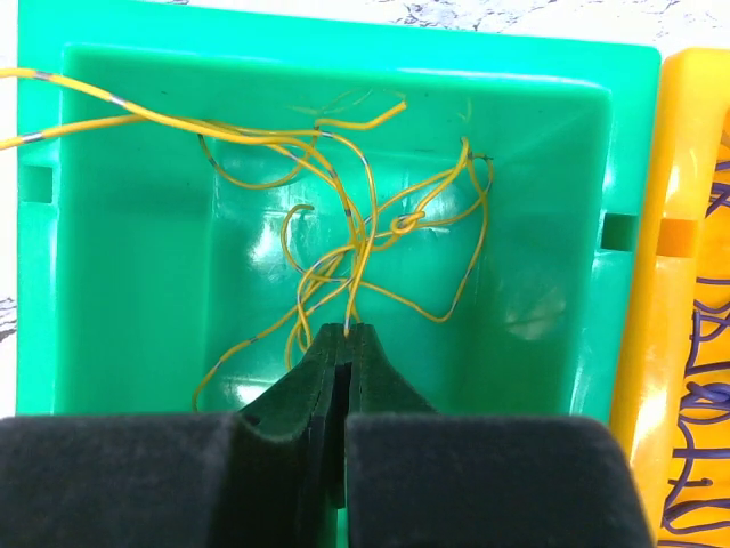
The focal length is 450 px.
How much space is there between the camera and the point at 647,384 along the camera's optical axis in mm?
85

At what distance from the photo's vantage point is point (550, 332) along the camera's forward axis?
0.10m

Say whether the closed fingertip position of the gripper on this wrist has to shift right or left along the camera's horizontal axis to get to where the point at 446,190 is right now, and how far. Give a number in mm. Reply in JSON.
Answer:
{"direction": "right", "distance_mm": 34}

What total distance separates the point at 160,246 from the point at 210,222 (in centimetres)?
3.6

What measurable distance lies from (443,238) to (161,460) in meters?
0.14

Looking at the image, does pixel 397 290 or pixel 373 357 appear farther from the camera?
pixel 397 290

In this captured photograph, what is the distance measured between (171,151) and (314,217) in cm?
5.2

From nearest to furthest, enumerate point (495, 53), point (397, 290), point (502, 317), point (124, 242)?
point (495, 53)
point (124, 242)
point (502, 317)
point (397, 290)

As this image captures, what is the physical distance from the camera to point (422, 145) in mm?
141

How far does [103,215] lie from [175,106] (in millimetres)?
33

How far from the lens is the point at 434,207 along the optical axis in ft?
0.52

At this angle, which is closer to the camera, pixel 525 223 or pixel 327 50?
pixel 327 50

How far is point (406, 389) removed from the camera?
0.09 metres

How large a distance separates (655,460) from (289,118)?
0.377 feet

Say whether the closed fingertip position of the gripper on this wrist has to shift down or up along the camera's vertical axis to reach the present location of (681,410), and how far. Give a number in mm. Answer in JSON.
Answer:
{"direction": "down", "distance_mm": 29}

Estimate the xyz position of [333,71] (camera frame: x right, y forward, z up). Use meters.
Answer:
(-0.006, 0.084, 0.039)

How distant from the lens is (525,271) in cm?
11.9

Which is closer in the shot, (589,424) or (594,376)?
(589,424)

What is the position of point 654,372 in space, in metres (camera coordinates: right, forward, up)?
(0.055, 0.085, -0.018)

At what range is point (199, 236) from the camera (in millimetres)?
152

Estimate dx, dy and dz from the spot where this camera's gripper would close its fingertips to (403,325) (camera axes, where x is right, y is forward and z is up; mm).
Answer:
(19, 13, 2)

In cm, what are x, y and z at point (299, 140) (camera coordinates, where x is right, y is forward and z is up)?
(-2.2, 14.1, 4.3)

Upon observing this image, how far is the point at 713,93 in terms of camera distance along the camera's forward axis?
0.08m

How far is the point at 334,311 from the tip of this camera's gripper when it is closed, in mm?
16

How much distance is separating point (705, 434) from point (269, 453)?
18.3cm

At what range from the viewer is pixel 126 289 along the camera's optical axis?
10.9 cm

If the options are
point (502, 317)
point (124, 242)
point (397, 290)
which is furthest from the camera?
point (397, 290)
